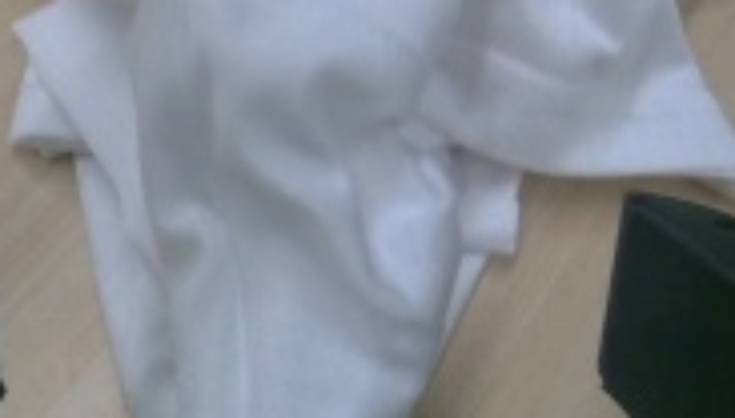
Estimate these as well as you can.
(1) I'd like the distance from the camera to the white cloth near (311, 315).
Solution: 4.5 in
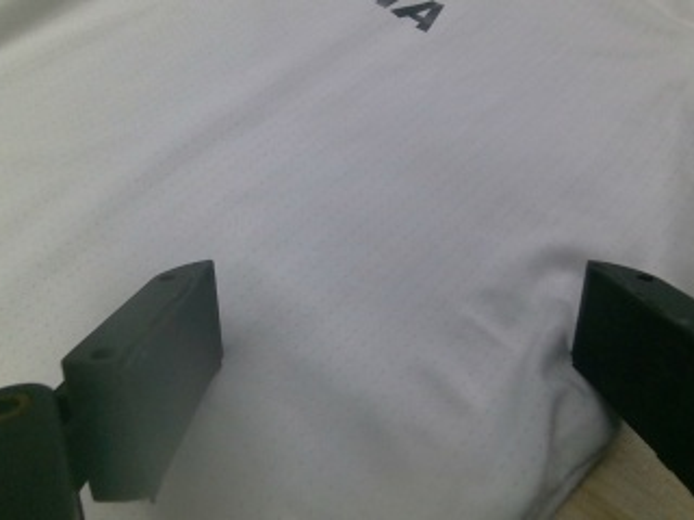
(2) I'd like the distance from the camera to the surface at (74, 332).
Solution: 3.9 in
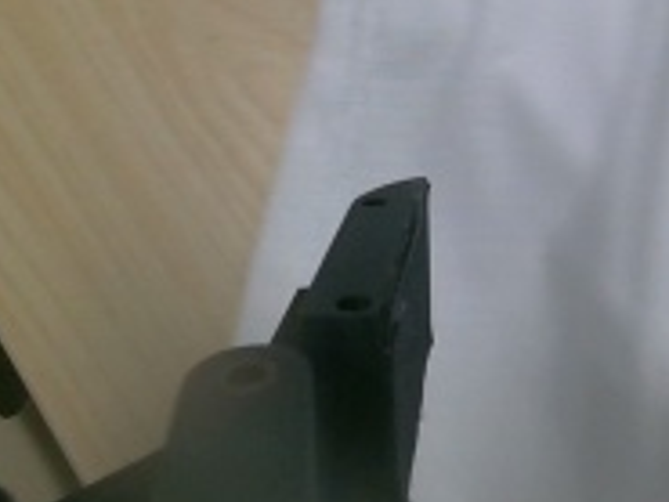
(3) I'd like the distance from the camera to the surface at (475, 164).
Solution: 6.7 in
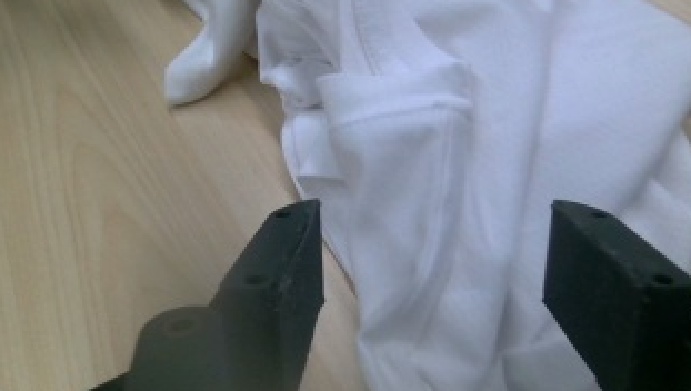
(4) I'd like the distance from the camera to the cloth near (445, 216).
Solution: 4.7 in
